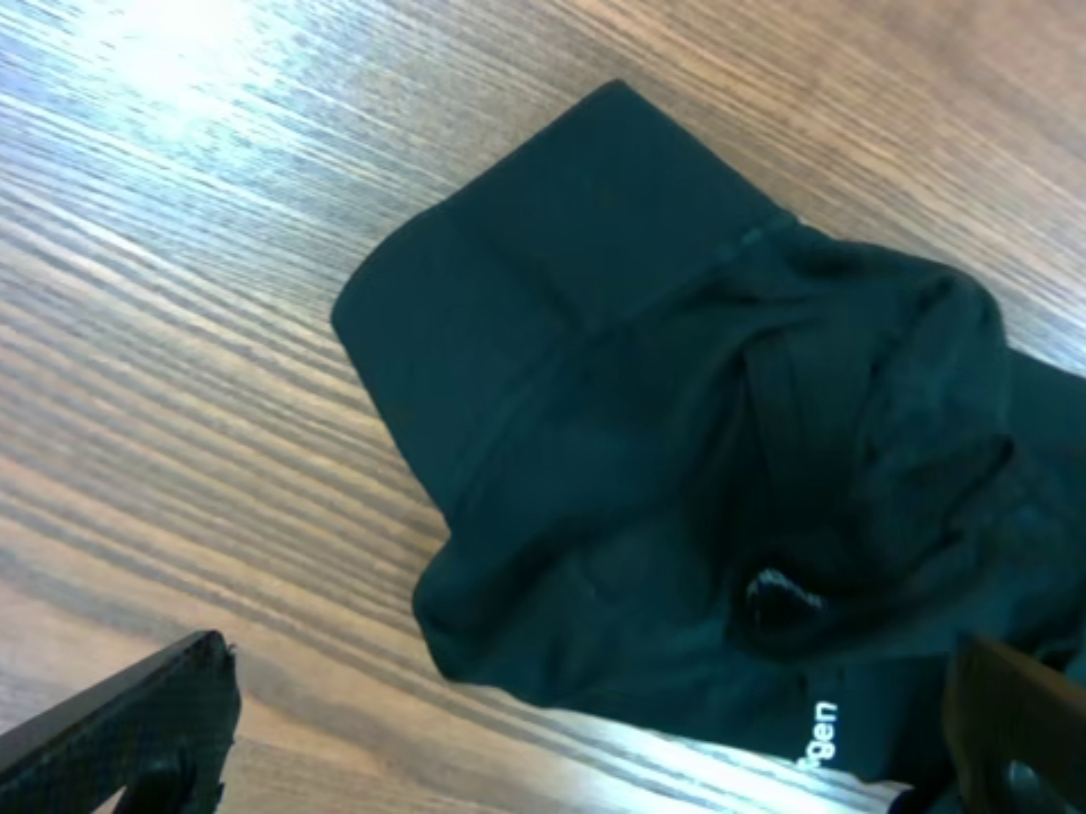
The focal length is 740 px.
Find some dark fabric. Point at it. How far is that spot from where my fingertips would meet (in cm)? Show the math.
Where the fingertips would meet: at (589, 668), depth ≈ 9.5 cm
Dark fabric: at (768, 485), depth ≈ 22.8 cm
Ahead = object depth - fingertip depth = 22.8 - 9.5 = 13.3 cm
Right of the fingertips ≈ 5.4 cm
Down from the fingertips ≈ -1.0 cm
Distance = sqrt(ahead^2 + right^2 + down^2) = sqrt(13.3^2 + 5.4^2 + (-1.0)^2) = 14.4 cm
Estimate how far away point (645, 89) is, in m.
0.235
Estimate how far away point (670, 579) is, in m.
0.231
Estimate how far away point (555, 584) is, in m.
0.229
